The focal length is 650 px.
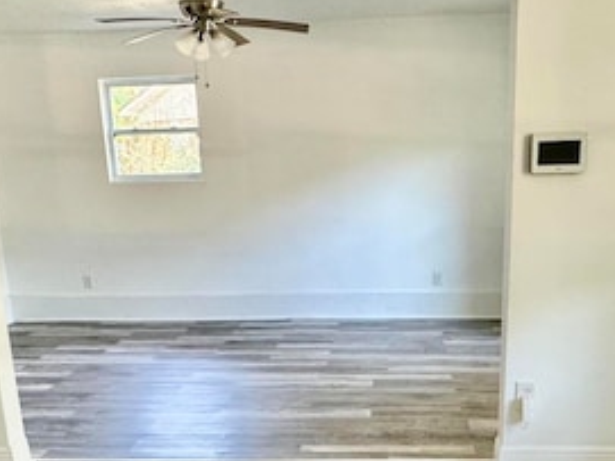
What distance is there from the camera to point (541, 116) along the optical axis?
2.56 m

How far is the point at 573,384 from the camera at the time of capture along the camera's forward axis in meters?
2.62

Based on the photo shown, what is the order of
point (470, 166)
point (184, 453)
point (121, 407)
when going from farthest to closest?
1. point (470, 166)
2. point (121, 407)
3. point (184, 453)

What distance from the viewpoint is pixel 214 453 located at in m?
3.12

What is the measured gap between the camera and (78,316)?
633 cm

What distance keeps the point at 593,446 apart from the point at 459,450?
0.64m

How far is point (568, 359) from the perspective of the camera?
2.62 m

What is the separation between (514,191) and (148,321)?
4385 mm

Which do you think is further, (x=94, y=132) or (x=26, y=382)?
(x=94, y=132)

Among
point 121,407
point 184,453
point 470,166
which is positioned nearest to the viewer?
point 184,453

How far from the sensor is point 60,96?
6.26 meters

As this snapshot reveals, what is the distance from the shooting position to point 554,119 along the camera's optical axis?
8.37ft

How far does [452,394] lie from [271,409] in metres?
1.11

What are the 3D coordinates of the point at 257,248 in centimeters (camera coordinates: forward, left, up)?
(609, 44, -21)

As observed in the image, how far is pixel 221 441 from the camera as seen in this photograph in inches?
128

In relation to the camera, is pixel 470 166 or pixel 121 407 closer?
pixel 121 407

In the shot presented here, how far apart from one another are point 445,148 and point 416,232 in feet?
2.51

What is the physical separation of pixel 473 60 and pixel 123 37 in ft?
9.83

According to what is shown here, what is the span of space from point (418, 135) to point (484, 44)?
907mm

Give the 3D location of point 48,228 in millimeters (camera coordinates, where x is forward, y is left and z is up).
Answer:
(6358, 2390, -35)

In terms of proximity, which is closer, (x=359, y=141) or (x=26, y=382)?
(x=26, y=382)

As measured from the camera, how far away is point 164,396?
4.02 metres

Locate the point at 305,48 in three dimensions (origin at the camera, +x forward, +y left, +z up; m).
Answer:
(5.89, -0.01, 1.48)
